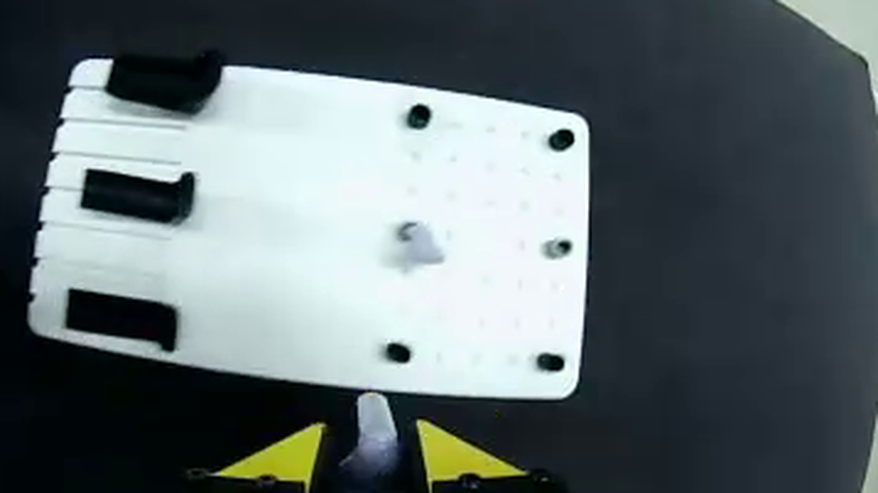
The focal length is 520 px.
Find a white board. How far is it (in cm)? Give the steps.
Location: (283, 278)
Edge pixels: (299, 382), (334, 80)
Span in pixels = √((334 − 299)² + (382 − 80)²) = 304 px
Physical span ≈ 15.6 cm
Distance = focal length × physical span / span in pixels = 520 × 15.6 / 304 = 26.7 cm
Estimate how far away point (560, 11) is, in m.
0.295
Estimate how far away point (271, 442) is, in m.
0.244
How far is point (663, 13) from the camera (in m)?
0.308
